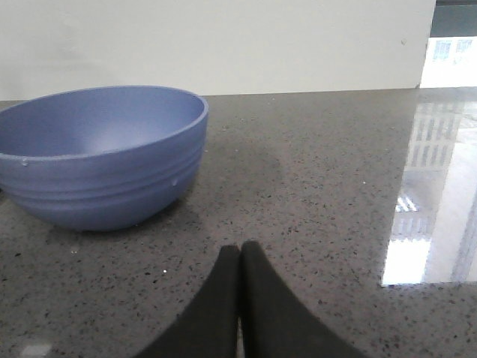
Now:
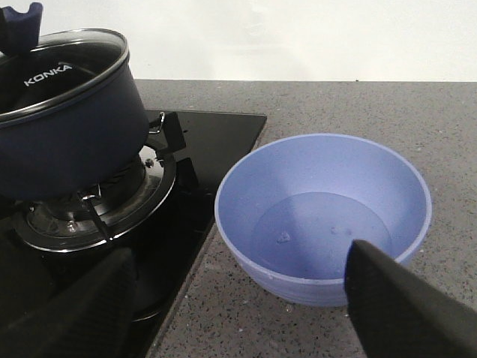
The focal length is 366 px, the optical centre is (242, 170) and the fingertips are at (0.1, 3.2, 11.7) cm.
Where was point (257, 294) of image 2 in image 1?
[36, 246]
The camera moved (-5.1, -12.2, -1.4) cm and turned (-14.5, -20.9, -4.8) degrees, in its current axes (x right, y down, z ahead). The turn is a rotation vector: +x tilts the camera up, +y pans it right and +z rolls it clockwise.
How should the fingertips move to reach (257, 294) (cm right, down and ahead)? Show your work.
Match in image 1: (36, 246)
Lens distortion: small
Without the rotation = (36, 246) rotated by (14.5, 20.9, 4.8) degrees = (188, 138)
Disparity in y = 138 - 294 = -156 px
Pixels from centre = 138 - 170 = -32 px
Depth = (focal length * move down - pixels from centre * move ahead) / disparity = (366 * (-12.2) - (-32) * (-1.4)) / (-156) = (-4465.2 - 44.8) / (-156) = -4510 / (-156) = 28.9 cm
Right of the camera = (x - centre x) * depth / focal length = (257 - 242) * 28.9 / 366 = 1.2 cm
Down from the camera = (y - centre y) * depth / focal length = (294 - 170) * 28.9 / 366 = 9.8 cm
Offset = (right, down, depth) - fingertips = (1.2, 9.8, 28.9) - (0.1, 3.2, 11.7) = (1.1, 6.6, 17.2) cm
Between the fingers? no
